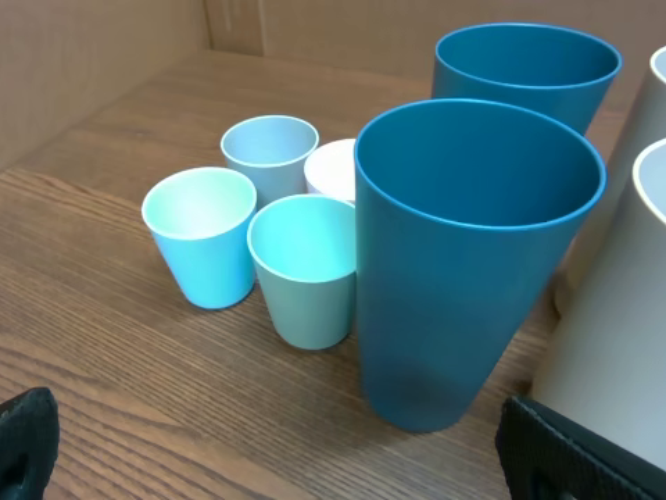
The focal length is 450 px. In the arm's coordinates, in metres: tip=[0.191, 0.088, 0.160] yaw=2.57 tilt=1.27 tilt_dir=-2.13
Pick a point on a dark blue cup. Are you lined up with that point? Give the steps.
Dark blue cup: at (482, 178)
Going straight down, the gripper lands: below the image
Error right in the image ≈ 0.095 m
Error up in the image ≈ 0.136 m
Image right, in the arm's axes = (cos(yaw), sin(yaw)) = (cos(2.57), sin(2.57)) = (-0.841, 0.541)
Image up, in the arm's axes = (-sin(yaw), cos(yaw)) = (-0.541, -0.841)
Move = error right · image right + error up · image up = 0.095 · (-0.841, 0.541) + 0.136 · (-0.541, -0.841) = (-0.153, -0.063) m
Goal = tip + move = (0.191, 0.088) + (-0.153, -0.063) = (0.038, 0.025) m
Length of the move = √((-0.153)² + (-0.063)²) = 0.165 m
Lined up (within 0.02 m)? 0.165 ≥ 0.02, so no
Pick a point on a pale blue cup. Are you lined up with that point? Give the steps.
Pale blue cup: at (269, 143)
Going straight down, the gripper lands: below the image
Error right in the image ≈ -0.016 m
Error up in the image ≈ 0.299 m
Image right, in the arm's axes = (cos(yaw), sin(yaw)) = (cos(2.57), sin(2.57)) = (-0.841, 0.541)
Image up, in the arm's axes = (-sin(yaw), cos(yaw)) = (-0.541, -0.841)
Move = error right · image right + error up · image up = -0.016 · (-0.841, 0.541) + 0.299 · (-0.541, -0.841) = (-0.148, -0.260) m
Goal = tip + move = (0.191, 0.088) + (-0.148, -0.260) = (0.043, -0.172) m
Length of the move = √((-0.148)² + (-0.260)²) = 0.299 m
Lined up (within 0.02 m)? 0.299 ≥ 0.02, so no
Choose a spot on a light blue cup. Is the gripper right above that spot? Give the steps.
Light blue cup: at (199, 207)
Going straight down, the gripper lands: below the image
Error right in the image ≈ -0.068 m
Error up in the image ≈ 0.222 m
Image right, in the arm's axes = (cos(yaw), sin(yaw)) = (cos(2.57), sin(2.57)) = (-0.841, 0.541)
Image up, in the arm's axes = (-sin(yaw), cos(yaw)) = (-0.541, -0.841)
Move = error right · image right + error up · image up = -0.068 · (-0.841, 0.541) + 0.222 · (-0.541, -0.841) = (-0.063, -0.223) m
Goal = tip + move = (0.191, 0.088) + (-0.063, -0.223) = (0.128, -0.135) m
Length of the move = √((-0.063)² + (-0.223)²) = 0.232 m
Lined up (within 0.02 m)? 0.232 ≥ 0.02, so no
